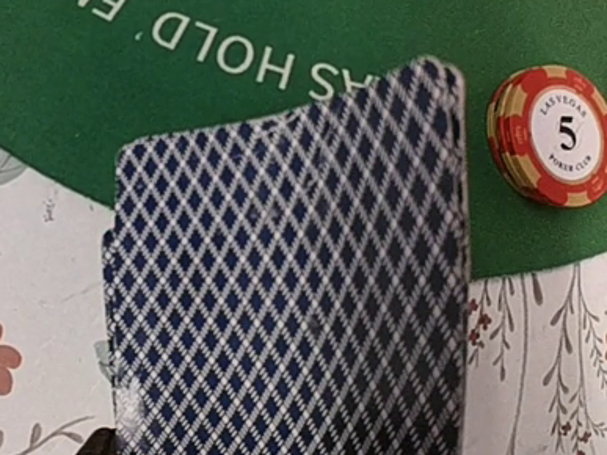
Looking at the spot at x=247, y=220 and the spot at x=38, y=82, the one further back is the spot at x=38, y=82.
The range from the camera to the spot at x=314, y=163 is 7.3 centimeters.
The camera is separated from the spot at x=479, y=236 by 14.1 centimeters.
distance from the spot at x=479, y=236 to the spot at x=314, y=163 is roughly 8.3 centimeters
The distance from the camera to the spot at x=587, y=207 exceeds that to the spot at x=292, y=256 by 7.6 centimeters.
